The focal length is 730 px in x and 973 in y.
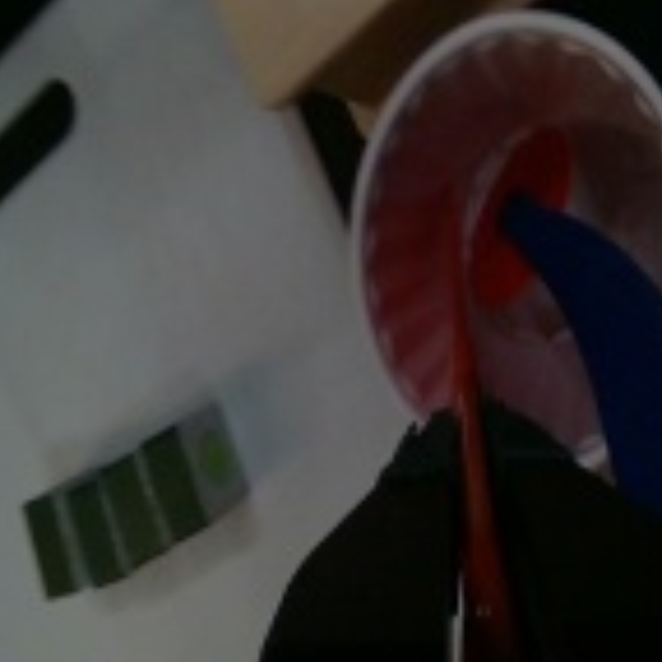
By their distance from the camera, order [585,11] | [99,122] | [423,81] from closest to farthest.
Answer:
[423,81]
[585,11]
[99,122]

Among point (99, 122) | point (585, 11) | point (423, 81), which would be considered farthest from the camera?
point (99, 122)

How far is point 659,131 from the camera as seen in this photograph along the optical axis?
19.0cm

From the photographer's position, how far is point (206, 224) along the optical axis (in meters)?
0.36

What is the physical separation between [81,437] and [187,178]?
0.12 meters

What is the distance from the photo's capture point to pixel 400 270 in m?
0.24

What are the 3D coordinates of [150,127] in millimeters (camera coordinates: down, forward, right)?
(-73, 364, -85)

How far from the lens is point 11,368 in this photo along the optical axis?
0.40 meters

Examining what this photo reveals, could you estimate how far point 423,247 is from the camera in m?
0.25

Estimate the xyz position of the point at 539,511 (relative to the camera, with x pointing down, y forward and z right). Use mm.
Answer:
(18, 93, 28)

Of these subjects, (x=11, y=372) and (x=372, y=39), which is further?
(x=11, y=372)

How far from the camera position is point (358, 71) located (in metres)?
0.25

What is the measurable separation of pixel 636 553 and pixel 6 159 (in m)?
0.38

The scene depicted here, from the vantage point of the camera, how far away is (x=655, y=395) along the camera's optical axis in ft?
0.59

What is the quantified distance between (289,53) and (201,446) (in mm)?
166

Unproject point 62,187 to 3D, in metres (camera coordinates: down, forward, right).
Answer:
(-0.053, 0.384, -0.132)

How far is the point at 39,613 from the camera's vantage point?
0.41m

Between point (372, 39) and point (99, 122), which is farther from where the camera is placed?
point (99, 122)

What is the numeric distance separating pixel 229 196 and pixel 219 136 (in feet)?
0.07

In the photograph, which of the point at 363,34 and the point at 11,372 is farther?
the point at 11,372

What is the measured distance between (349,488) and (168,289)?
0.375 feet

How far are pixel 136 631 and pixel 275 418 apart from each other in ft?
0.39

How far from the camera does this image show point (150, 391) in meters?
0.37
